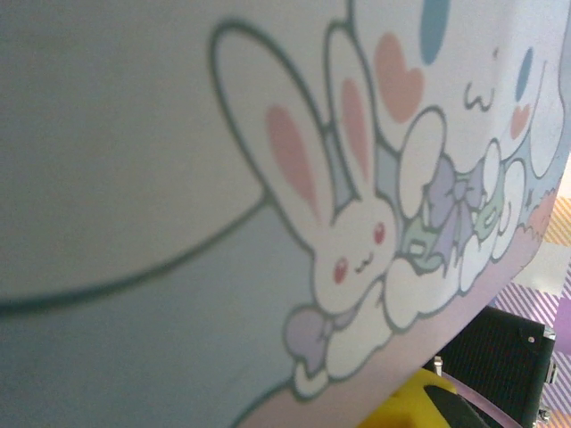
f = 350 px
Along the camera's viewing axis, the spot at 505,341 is 43.0 cm out.
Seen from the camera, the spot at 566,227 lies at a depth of 61.3 cm.
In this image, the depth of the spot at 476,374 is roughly 43.3 cm.
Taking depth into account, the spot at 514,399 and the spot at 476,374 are 4.3 cm apart.
